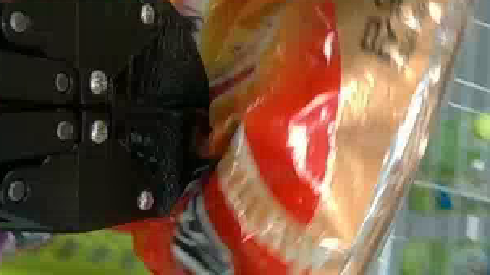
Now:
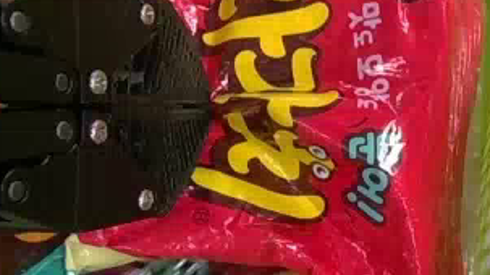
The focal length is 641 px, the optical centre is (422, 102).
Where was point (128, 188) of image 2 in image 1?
on the gripper
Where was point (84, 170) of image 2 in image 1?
on the gripper
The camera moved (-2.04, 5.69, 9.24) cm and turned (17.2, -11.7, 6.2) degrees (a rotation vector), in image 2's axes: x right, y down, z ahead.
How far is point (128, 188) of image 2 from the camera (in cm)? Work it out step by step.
Match in image 1: it moves with the camera, so can't triangulate
Depth ≈ 14.0 cm
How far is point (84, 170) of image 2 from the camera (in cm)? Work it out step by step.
Match in image 1: it moves with the camera, so can't triangulate
Depth ≈ 12.5 cm
